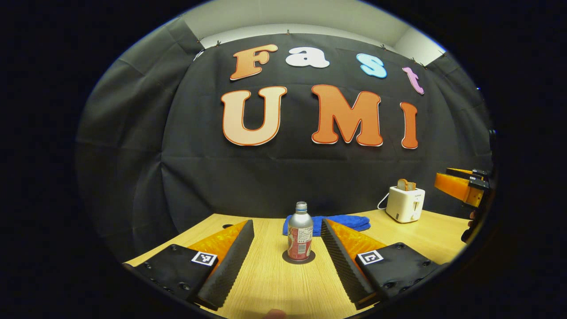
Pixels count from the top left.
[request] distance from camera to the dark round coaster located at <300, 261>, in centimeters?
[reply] roughly 25.2 cm
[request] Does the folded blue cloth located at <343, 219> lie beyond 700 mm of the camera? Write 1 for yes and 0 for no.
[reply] 0
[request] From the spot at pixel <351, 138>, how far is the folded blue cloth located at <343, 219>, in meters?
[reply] roughly 0.340 m
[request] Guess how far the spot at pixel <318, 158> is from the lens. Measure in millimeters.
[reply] roughly 502 mm
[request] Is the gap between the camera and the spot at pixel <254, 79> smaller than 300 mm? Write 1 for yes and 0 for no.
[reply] 0
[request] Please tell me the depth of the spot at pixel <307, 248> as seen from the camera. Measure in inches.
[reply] roughly 9.9 in
